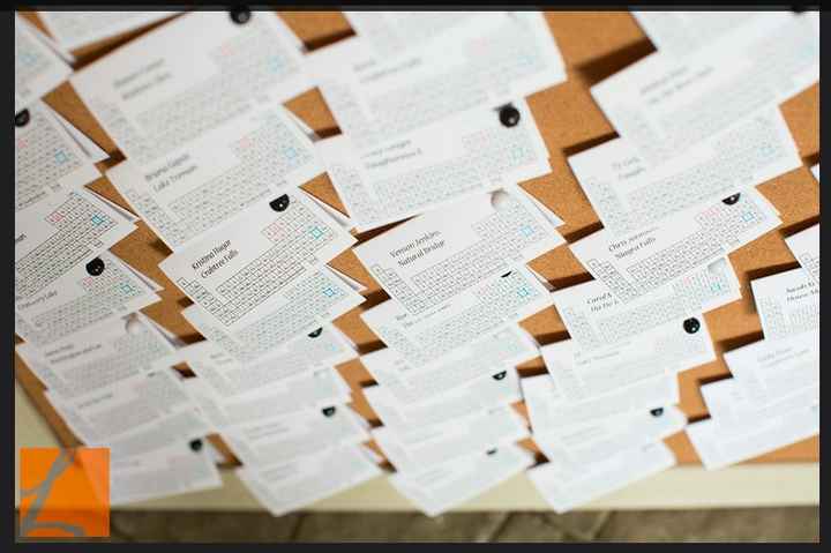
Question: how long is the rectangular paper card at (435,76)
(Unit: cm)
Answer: 8.8 centimeters

